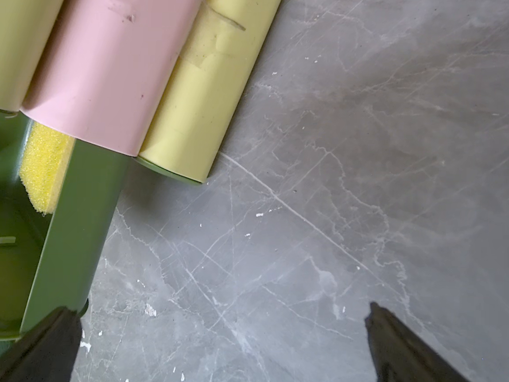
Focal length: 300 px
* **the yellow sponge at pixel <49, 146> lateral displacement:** 14 cm left
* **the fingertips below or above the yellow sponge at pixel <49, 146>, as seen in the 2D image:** below
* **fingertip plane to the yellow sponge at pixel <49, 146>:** 16 cm
